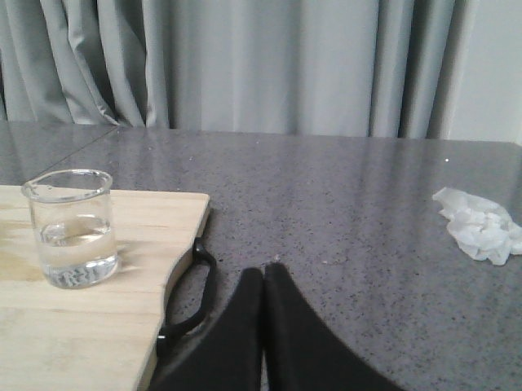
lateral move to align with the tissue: Right 18.6 cm
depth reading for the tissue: 33.7 cm
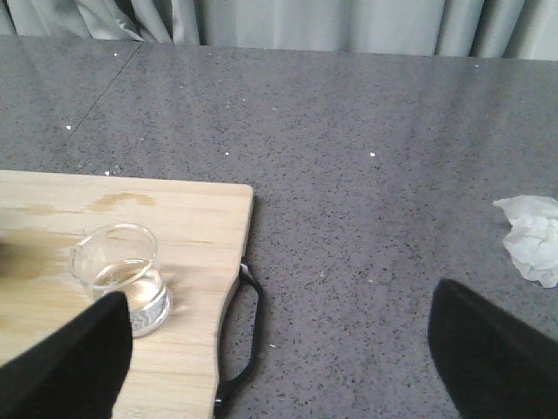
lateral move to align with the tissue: Right 20.1 cm
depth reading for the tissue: 34.2 cm
